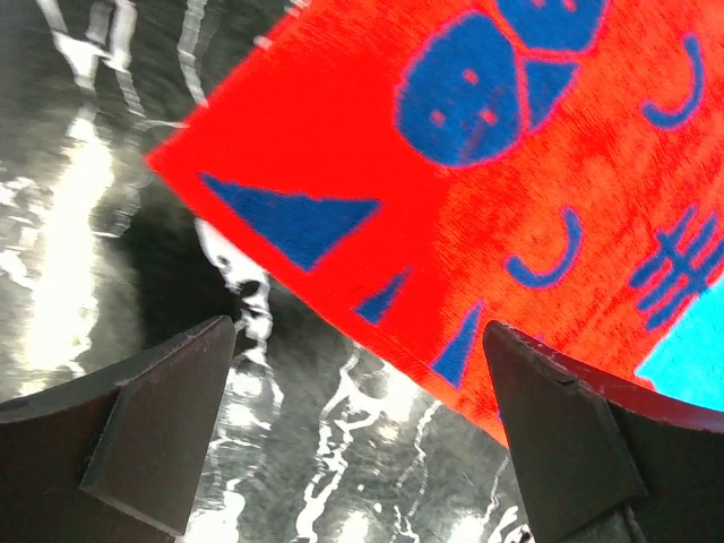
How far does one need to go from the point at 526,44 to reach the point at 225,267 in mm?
138

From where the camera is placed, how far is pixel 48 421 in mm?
64

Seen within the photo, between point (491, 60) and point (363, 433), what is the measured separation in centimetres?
15.4

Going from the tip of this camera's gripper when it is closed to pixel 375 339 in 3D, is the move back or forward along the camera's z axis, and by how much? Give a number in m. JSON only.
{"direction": "forward", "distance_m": 0.024}

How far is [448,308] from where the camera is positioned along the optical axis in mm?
181

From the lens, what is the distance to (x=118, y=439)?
0.08 metres

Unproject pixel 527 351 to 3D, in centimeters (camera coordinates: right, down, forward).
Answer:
(4.3, 2.0, 11.4)

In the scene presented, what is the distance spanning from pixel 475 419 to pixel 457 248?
8.1 centimetres

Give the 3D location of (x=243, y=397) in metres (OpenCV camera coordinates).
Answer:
(-0.044, 0.045, 0.161)

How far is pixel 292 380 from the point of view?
6.54 inches

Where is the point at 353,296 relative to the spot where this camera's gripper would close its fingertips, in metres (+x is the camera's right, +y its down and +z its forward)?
(-0.002, -0.011, 0.017)

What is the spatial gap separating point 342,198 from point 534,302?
3.94 inches

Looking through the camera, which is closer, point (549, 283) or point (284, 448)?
point (284, 448)

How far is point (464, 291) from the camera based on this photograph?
181 millimetres

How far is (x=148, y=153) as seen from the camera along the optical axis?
133 mm

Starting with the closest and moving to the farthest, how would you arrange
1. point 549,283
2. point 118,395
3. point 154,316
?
point 118,395
point 154,316
point 549,283

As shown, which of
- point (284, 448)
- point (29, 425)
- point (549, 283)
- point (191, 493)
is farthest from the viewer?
point (549, 283)

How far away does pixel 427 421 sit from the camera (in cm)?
19.2

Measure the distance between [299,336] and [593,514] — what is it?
0.353 ft

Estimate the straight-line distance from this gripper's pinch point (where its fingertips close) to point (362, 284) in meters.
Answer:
0.02

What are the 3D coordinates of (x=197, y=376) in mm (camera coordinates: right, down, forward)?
(-45, 27, 119)

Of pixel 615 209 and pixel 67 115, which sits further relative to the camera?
pixel 615 209

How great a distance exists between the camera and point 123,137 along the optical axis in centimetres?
12.9

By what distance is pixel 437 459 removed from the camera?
0.653ft

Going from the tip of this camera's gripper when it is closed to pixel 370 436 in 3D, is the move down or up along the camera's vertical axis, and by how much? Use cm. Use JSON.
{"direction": "down", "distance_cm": 4.8}

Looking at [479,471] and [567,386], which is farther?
[479,471]

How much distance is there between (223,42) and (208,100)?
0.02 meters
